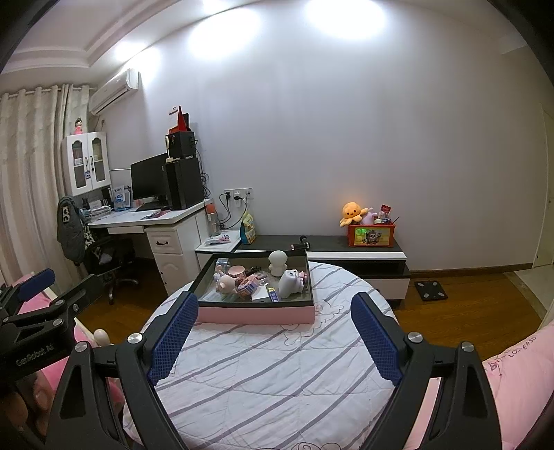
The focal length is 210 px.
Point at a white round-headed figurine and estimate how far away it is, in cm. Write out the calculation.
Pixel: (277, 258)
Endpoints: (278, 250), (278, 276)
Apparent size = 276 - 250 = 26 px
Actual size: about 7.2 cm
Depth = focal length * actual size / apparent size = 210 * 7.2 / 26 = 58.2 cm
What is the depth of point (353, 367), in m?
0.288
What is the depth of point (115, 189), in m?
1.962
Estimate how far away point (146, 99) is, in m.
1.521
